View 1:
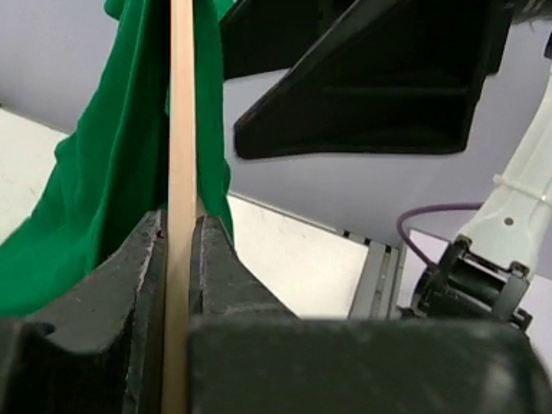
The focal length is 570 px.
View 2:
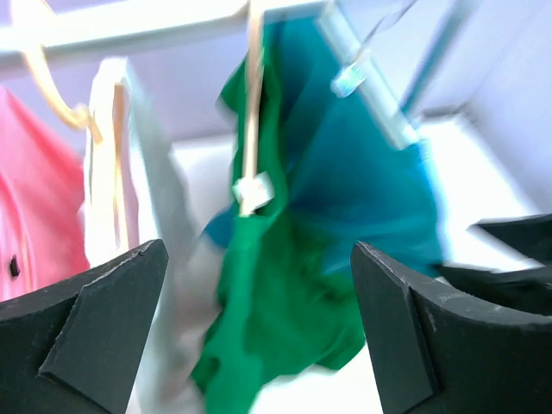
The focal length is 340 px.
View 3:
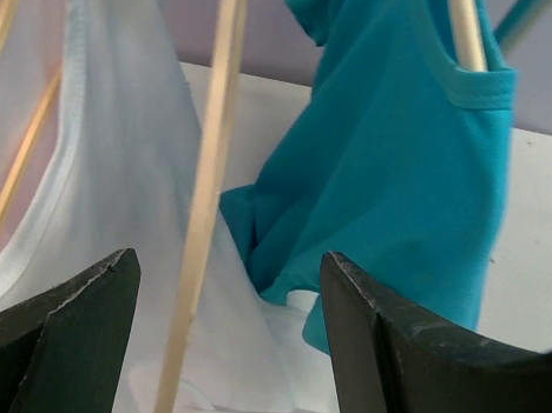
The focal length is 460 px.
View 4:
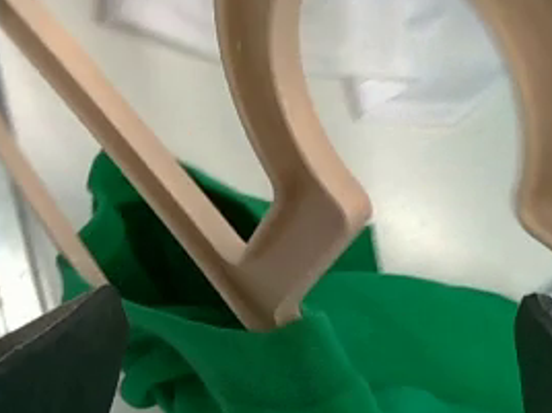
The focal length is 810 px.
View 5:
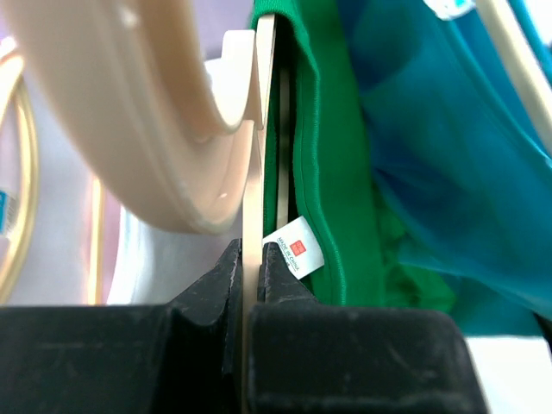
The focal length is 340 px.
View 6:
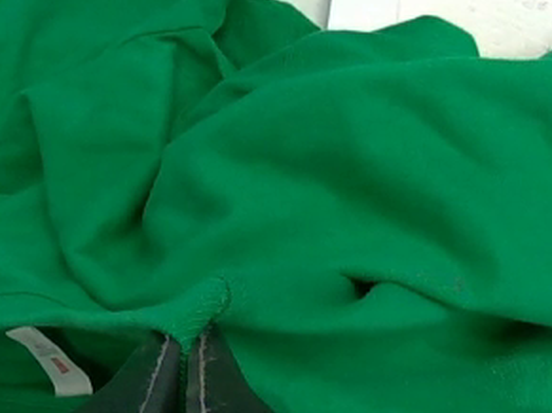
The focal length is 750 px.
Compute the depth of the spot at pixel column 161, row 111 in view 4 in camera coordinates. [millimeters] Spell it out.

four hundred ninety-nine millimetres

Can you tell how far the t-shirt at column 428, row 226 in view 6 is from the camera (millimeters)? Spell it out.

two hundred thirty-eight millimetres

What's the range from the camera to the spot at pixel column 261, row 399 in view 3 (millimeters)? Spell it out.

four hundred seventy-two millimetres

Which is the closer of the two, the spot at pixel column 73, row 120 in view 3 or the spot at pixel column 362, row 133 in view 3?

the spot at pixel column 73, row 120 in view 3

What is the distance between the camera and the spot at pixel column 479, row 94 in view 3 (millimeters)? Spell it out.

one hundred eighty-four millimetres

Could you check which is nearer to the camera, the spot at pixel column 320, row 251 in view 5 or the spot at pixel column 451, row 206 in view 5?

the spot at pixel column 320, row 251 in view 5

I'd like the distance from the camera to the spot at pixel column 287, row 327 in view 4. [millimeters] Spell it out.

one hundred seventy-five millimetres

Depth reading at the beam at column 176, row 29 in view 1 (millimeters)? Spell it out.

one hundred sixty-three millimetres

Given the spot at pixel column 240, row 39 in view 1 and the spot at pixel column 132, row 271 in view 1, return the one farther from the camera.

the spot at pixel column 240, row 39 in view 1

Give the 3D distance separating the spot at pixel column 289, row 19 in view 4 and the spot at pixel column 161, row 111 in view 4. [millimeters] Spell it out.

three hundred seventy-five millimetres

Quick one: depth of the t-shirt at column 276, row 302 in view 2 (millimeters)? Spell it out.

five hundred four millimetres

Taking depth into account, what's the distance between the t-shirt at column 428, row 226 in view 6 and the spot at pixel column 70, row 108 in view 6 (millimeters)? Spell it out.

one hundred forty-eight millimetres

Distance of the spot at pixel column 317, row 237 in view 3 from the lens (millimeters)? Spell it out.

three hundred forty-four millimetres

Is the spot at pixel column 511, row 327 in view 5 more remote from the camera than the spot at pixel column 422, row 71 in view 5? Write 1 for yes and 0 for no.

1

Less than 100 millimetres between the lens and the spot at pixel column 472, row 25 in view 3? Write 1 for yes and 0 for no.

0

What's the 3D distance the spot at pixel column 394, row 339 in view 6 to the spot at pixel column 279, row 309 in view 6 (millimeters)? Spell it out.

forty-three millimetres

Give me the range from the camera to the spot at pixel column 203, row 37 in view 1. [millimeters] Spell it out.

one hundred eighty-one millimetres

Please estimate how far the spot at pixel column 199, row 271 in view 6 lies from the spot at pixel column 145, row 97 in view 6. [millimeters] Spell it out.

ninety-seven millimetres

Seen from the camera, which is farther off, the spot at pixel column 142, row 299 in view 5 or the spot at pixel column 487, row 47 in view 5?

the spot at pixel column 142, row 299 in view 5

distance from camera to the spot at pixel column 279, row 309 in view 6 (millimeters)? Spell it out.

two hundred twenty-four millimetres

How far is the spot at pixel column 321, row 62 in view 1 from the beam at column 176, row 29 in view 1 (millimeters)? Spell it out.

forty-eight millimetres

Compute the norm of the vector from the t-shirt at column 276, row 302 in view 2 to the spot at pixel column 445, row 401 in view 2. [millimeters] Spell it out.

four hundred forty-two millimetres

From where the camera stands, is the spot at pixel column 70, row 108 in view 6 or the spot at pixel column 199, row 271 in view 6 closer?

the spot at pixel column 199, row 271 in view 6

